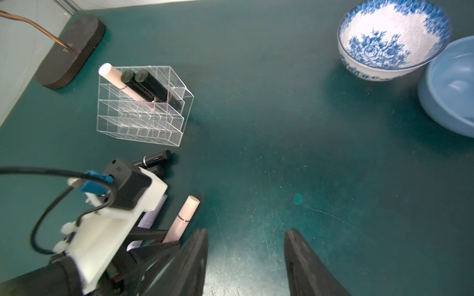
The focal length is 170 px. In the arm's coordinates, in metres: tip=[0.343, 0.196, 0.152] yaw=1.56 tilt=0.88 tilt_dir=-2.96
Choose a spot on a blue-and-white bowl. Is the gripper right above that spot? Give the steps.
Blue-and-white bowl: pixel (392, 38)
Spot straight below the gripper: (265, 227)
Offset right in the picture ≈ 0.198 m
Offset up in the picture ≈ 0.240 m
Picture right, in the arm's axes = (cos(yaw), sin(yaw)) = (cos(1.56), sin(1.56)) = (0.011, 1.000)
Picture up, in the arm's axes = (-sin(yaw), cos(yaw)) = (-1.000, 0.011)
Move = offset right × picture right + offset up × picture up = 0.198 × (0.011, 1.000) + 0.240 × (-1.000, 0.011) = (-0.238, 0.201) m
Target = tip + move = (0.343, 0.196) + (-0.238, 0.201) = (0.105, 0.397) m
Length of the move = √((-0.238)² + 0.201²) = 0.312 m
Lined up (within 0.02 m)? 0.312 ≥ 0.02, so no
